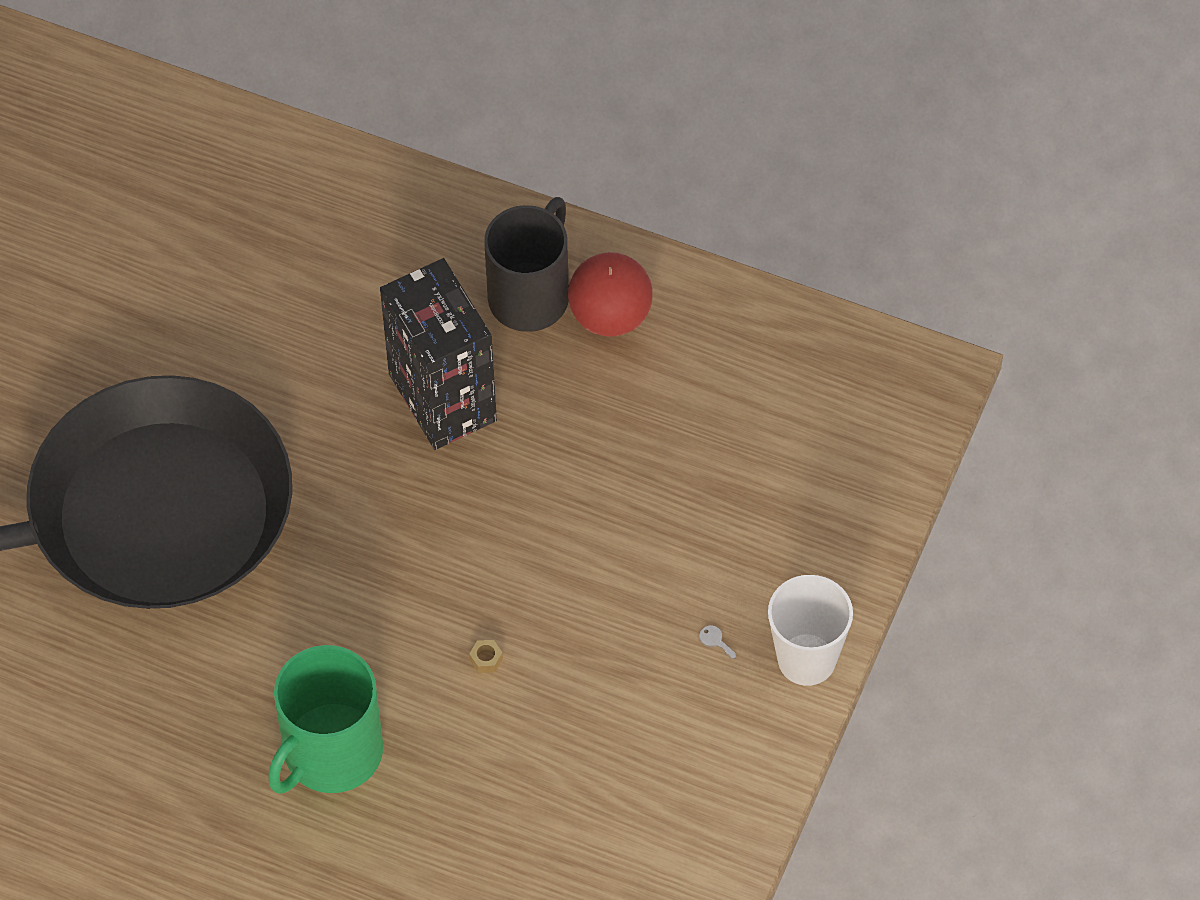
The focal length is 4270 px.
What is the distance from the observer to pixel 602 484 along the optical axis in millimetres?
3894

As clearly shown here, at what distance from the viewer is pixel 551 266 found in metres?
3.892

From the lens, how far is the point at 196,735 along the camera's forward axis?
12.382ft

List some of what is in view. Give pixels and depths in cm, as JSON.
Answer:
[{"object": "key", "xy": [715, 640], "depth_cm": 381.2}, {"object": "nut", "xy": [482, 648], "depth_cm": 380.5}]

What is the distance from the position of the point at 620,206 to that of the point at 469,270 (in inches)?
39.15

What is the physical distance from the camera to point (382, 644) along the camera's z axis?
3816mm

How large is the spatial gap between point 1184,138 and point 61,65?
1.506 metres

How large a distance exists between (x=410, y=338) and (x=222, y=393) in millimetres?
210

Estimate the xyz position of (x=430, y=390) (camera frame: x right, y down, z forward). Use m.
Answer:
(-0.152, -0.053, 3.818)

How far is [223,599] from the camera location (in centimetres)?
384.0

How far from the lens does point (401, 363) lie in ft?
12.719

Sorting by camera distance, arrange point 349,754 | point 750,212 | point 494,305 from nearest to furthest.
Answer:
point 349,754
point 494,305
point 750,212

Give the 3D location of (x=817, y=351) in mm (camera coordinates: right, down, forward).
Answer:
(202, -91, 3961)

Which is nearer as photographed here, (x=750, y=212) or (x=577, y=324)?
(x=577, y=324)

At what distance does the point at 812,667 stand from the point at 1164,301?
51.41 inches

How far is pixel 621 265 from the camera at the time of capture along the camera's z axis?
3.926 m

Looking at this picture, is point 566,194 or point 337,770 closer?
point 337,770

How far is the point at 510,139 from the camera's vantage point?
5.032 metres
